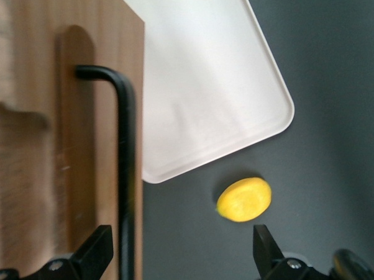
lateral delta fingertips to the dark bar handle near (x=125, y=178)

30 mm left.

